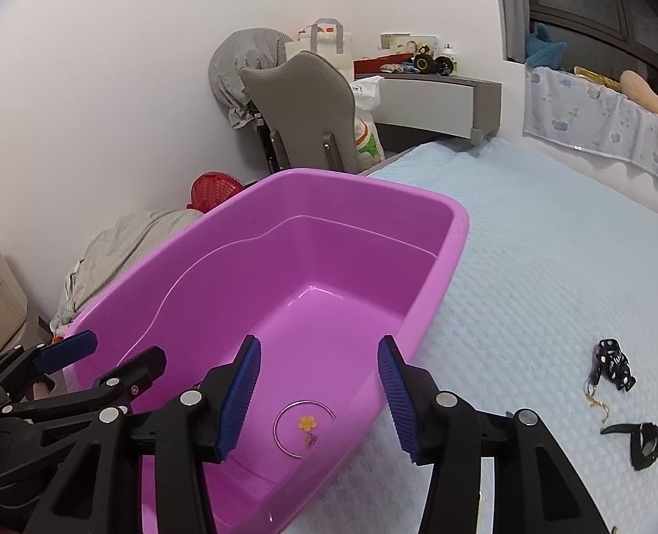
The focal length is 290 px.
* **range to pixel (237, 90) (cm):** 98.4
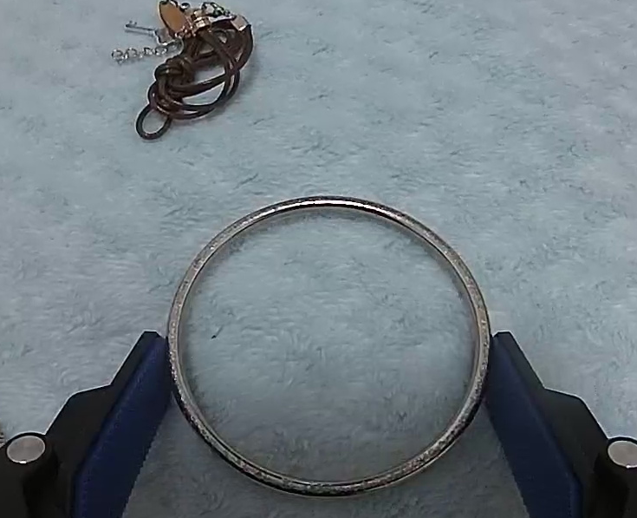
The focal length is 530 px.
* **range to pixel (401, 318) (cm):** 12.3
